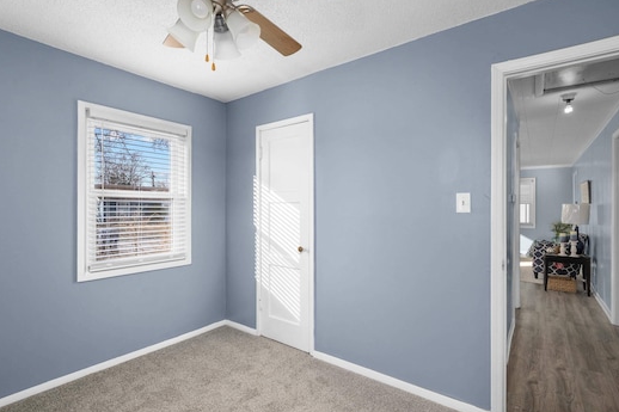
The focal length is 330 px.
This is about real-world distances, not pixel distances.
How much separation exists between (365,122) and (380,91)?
267 millimetres

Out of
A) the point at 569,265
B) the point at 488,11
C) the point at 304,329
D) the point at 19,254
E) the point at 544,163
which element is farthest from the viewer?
the point at 544,163

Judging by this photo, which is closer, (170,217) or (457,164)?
(457,164)

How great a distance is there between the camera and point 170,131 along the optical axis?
10.8 ft

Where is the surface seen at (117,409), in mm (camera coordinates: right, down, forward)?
(-1295, 1374, 2261)

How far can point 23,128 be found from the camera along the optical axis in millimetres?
2421

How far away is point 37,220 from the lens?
249 cm

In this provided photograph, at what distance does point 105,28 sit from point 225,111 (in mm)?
1632

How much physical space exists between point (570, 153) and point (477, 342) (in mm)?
7002

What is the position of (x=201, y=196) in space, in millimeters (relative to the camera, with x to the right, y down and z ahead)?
(-1171, -106, 3584)

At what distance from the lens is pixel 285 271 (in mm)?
3309

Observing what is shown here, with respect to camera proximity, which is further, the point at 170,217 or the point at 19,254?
the point at 170,217

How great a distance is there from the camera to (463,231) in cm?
220

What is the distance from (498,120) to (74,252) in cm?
329

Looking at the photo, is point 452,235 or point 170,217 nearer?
point 452,235

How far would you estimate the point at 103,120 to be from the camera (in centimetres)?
285

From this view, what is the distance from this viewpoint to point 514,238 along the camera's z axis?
3817 millimetres

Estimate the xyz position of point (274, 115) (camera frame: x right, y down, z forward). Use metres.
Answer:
(-0.36, -0.93, 3.34)

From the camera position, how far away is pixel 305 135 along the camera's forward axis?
10.2 feet

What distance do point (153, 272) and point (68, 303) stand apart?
691mm

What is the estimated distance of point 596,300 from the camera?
15.4ft

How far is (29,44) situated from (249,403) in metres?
3.04

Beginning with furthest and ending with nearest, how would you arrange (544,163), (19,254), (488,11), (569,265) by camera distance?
(544,163) → (569,265) → (19,254) → (488,11)
